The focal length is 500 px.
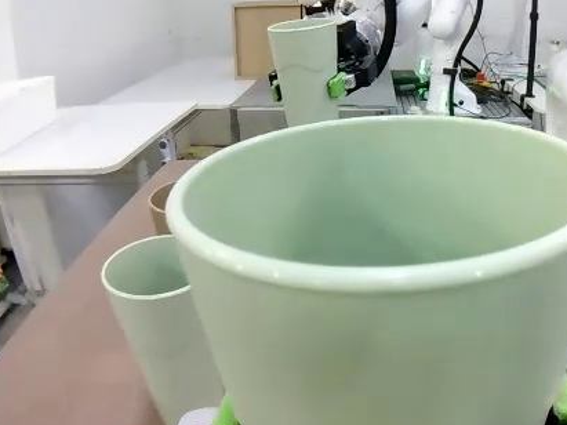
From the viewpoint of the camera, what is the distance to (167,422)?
0.406m

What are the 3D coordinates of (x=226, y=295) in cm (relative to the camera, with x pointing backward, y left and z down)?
(-6.9, 0.8, 1.1)

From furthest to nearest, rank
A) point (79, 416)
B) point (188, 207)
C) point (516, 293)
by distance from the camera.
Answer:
1. point (79, 416)
2. point (188, 207)
3. point (516, 293)

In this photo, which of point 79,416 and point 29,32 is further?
point 29,32

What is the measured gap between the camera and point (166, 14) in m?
3.231

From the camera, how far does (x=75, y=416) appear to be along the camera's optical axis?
16.97 inches

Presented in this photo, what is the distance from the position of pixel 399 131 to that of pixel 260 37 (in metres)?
2.250

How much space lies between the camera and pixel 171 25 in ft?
11.168

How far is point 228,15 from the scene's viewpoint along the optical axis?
11.355ft

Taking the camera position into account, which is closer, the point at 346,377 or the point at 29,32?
the point at 346,377

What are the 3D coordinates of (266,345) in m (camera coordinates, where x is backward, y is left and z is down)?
(-0.068, 0.003, 0.018)

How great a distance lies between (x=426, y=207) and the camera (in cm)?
12.0

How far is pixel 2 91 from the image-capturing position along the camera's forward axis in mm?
1393

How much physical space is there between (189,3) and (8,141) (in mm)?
2485

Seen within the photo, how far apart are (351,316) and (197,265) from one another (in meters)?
0.025

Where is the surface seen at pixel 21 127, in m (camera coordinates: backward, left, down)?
(-1.348, 0.789, -0.246)

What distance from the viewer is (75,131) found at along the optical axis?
4.573 feet

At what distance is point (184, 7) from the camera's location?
3.416 meters

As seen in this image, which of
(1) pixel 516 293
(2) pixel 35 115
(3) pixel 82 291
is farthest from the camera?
(2) pixel 35 115

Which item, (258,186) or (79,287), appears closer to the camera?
(258,186)

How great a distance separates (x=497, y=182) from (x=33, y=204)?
210.4 cm

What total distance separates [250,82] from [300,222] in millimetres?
2381

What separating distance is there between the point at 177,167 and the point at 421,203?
948mm
